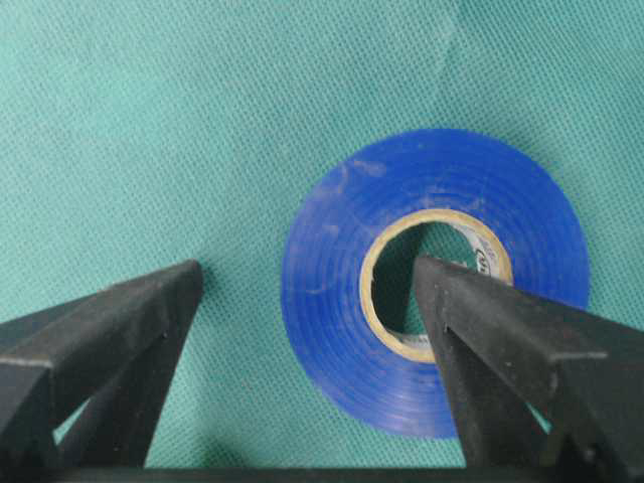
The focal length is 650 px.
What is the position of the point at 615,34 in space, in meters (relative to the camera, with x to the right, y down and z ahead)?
(0.071, -0.052, 0.157)

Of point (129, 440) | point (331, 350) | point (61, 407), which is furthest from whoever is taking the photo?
point (331, 350)

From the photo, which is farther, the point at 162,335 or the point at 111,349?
the point at 162,335

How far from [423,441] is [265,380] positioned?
4.4 cm

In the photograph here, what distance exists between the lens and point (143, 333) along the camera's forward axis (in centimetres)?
12.0

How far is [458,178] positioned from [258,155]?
47 millimetres

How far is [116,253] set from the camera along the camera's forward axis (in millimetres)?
158

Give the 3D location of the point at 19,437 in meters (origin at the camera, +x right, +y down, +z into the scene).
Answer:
(-0.036, 0.023, 0.079)

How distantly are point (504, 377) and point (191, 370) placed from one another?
0.288 feet

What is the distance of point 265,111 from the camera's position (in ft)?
0.510

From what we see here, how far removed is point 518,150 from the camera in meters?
0.160

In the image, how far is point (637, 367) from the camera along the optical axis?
0.085 m

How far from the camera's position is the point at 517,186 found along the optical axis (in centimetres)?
14.6

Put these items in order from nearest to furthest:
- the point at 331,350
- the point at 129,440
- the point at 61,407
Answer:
the point at 61,407
the point at 129,440
the point at 331,350

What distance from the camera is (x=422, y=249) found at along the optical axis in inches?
6.31

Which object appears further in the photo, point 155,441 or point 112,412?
point 155,441

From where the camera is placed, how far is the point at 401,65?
0.510 feet

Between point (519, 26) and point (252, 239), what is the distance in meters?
0.082

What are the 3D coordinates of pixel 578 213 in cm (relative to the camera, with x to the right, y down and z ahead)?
(6.5, -0.9, 16.2)

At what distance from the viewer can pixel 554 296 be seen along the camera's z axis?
0.493 ft

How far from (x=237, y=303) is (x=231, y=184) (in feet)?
0.096
